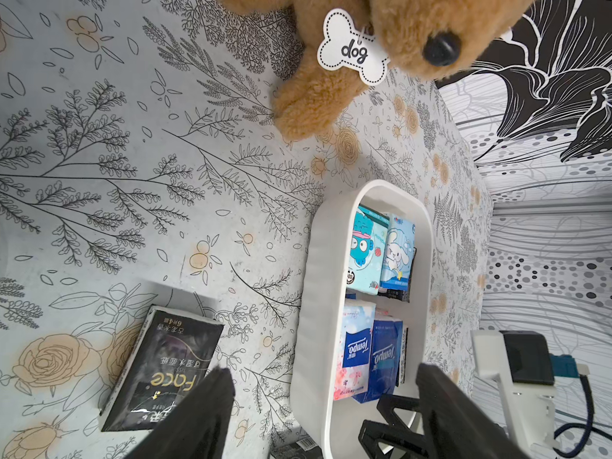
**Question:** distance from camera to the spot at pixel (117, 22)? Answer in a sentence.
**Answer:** The spot at pixel (117, 22) lies at roughly 17 cm from the camera.

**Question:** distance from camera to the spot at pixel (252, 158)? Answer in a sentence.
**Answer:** The spot at pixel (252, 158) lies at roughly 23 cm from the camera.

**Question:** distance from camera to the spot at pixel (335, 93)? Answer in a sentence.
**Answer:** The spot at pixel (335, 93) lies at roughly 22 cm from the camera.

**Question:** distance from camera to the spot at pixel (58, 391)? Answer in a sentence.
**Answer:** The spot at pixel (58, 391) lies at roughly 15 cm from the camera.

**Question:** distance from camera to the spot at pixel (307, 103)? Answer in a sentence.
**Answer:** The spot at pixel (307, 103) lies at roughly 22 cm from the camera.

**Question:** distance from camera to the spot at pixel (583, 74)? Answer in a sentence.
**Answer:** The spot at pixel (583, 74) lies at roughly 39 cm from the camera.

